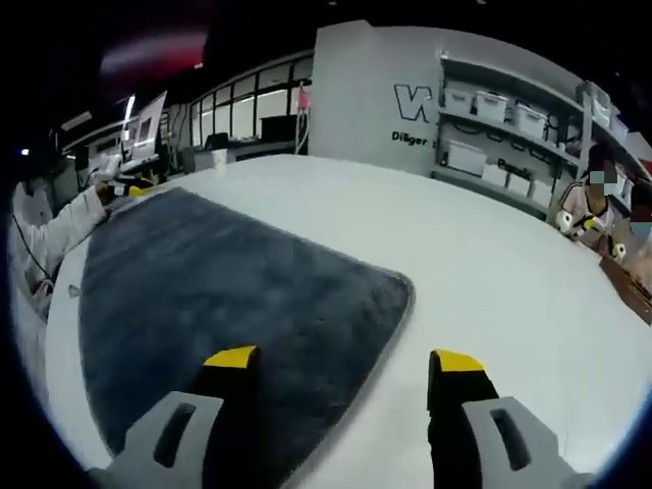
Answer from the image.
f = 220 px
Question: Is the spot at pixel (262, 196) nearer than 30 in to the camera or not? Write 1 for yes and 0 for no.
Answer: 1

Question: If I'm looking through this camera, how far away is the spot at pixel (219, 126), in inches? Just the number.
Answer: 138.7

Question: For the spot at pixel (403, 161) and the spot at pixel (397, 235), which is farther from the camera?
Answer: spot at pixel (403, 161)

